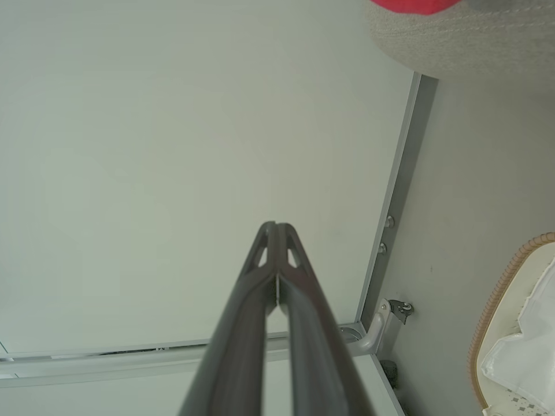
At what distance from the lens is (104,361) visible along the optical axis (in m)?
0.852

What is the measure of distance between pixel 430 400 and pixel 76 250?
1.041 meters

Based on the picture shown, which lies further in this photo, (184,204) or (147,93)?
(184,204)

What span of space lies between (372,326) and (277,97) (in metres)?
0.745

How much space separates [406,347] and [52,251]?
1057 mm

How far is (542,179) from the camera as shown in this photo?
46.1 cm

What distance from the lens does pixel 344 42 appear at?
63.9cm

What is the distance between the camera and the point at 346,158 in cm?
76.1

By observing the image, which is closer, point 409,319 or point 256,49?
point 256,49

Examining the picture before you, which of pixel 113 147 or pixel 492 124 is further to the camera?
pixel 113 147

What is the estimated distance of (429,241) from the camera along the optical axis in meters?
0.755

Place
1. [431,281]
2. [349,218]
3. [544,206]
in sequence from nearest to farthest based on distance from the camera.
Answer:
[544,206]
[431,281]
[349,218]

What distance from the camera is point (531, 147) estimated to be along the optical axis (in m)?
0.480

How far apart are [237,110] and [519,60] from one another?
22.31 inches

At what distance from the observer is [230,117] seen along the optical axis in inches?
27.22

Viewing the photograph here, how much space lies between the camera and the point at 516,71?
20.8cm

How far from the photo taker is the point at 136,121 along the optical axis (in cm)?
66.6

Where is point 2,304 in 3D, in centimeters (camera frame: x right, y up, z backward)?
(-85.6, -29.8, -81.8)

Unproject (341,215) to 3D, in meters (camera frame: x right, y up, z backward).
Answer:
(0.185, -0.022, -0.842)

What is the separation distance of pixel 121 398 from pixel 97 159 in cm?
67.8

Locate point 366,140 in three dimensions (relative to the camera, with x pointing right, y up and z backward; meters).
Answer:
(0.221, 0.169, -0.743)

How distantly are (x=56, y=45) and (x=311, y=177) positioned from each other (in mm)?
624

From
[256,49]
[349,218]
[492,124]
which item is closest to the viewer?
[492,124]
